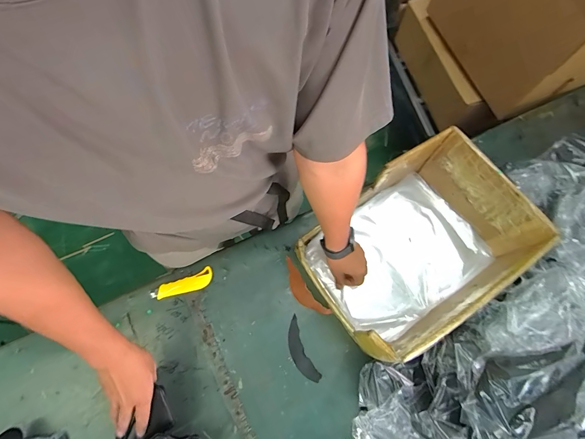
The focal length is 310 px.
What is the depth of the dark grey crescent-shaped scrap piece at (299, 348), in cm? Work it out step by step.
Opposite edges: (291, 319), (318, 382)
Actual span: about 15.7 cm
Apparent span = sqrt((318 - 291)^2 + (382 - 319)^2) = 69 px
Depth = focal length * actual span / apparent span = 310 * 15.7 / 69 = 70.5 cm
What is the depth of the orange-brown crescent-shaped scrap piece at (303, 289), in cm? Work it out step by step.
Opposite edges: (286, 257), (330, 314)
Actual span: about 17.1 cm
Apparent span = sqrt((330 - 286)^2 + (314 - 257)^2) = 72 px
Depth = focal length * actual span / apparent span = 310 * 17.1 / 72 = 73.6 cm
